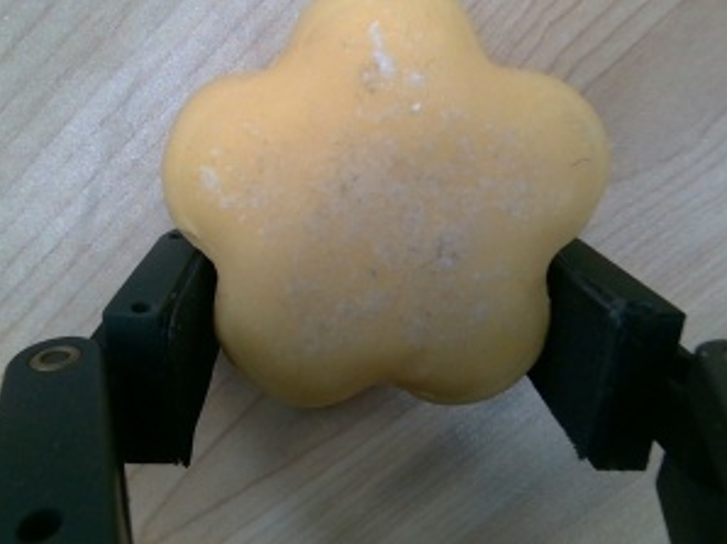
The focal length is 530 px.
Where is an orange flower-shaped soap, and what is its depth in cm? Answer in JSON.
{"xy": [386, 167], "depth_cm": 6.9}
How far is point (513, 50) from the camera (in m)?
0.097
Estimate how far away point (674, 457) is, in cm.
6.7
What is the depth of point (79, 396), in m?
0.061
